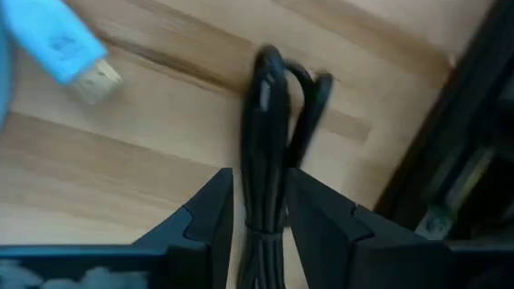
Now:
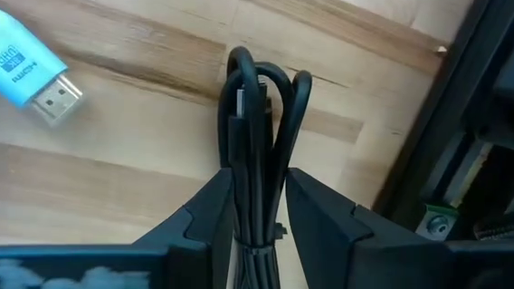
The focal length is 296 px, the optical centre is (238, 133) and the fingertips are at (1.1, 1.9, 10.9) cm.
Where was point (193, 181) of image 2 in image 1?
[210, 168]
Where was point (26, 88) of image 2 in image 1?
[70, 67]
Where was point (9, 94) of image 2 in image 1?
[55, 72]
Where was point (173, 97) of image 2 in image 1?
[199, 87]
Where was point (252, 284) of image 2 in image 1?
[260, 268]
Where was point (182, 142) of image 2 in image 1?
[203, 130]
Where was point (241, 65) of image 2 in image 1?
[270, 63]
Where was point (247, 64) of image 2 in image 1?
[276, 62]
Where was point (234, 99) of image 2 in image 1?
[258, 93]
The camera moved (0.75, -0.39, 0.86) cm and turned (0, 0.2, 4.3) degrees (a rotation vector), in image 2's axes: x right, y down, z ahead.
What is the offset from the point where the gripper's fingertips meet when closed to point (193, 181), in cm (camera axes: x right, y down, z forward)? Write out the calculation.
Match in image 1: (210, 168)
Lens distortion: small
Corrected for the turn = (210, 168) rotated by (0, -0.2, -4.3) degrees = (212, 170)
Shift in x = 212 − 193 = 19 px
Pixels from centre = 212 − 238 = -26 px
Depth = (focal length × move right − pixels from centre × move ahead) ÷ shift = (296 × 0.75 − (-26) × 0.86) ÷ 19 = (222 − (-22.36)) ÷ 19 = 244.36 ÷ 19 = 12.9 cm
Right of the camera = (x − centre x) × depth ÷ focal length = (193 − 238) × 12.9 ÷ 296 = -2.0 cm
Down from the camera = (y − centre y) × depth ÷ focal length = (181 − 133) × 12.9 ÷ 296 = 2.1 cm
From the fingertips = (right, down, depth) − fingertips = (-2.0, 2.1, 12.9) − (1.1, 1.9, 10.9) = (-3.1, 0.2, 2.0) cm
Between the fingers? no
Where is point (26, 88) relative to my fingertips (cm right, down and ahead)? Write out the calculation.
Match in image 1: (70, 67)
Lens distortion: small
Corrected for the turn = (70, 67) rotated by (0, -0.2, -4.3) degrees = (64, 80)
Shift in x = 64 − 26 = 38 px
Pixels from centre = 64 − 238 = -174 px
Depth = (focal length × move right − pixels from centre × move ahead) ÷ shift = (296 × 0.75 − (-174) × 0.86) ÷ 38 = (222 − (-149.64)) ÷ 38 = 371.64 ÷ 38 = 9.8 cm
Right of the camera = (x − centre x) × depth ÷ focal length = (26 − 238) × 9.8 ÷ 296 = -7.0 cm
Down from the camera = (y − centre y) × depth ÷ focal length = (88 − 133) × 9.8 ÷ 296 = -1.5 cm
From the fingertips = (right, down, depth) − fingertips = (-7.0, -1.5, 9.8) − (1.1, 1.9, 10.9) = (-8.1, -3.4, -1.1) cm
Between the fingers? no
